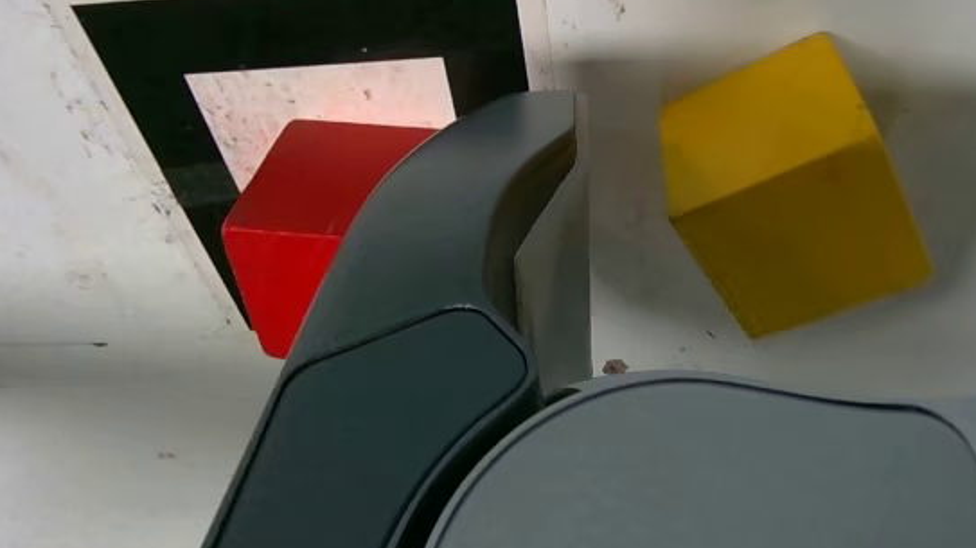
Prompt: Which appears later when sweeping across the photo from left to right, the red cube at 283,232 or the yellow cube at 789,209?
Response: the yellow cube

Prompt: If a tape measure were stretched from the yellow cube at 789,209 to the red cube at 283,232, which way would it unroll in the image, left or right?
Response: left

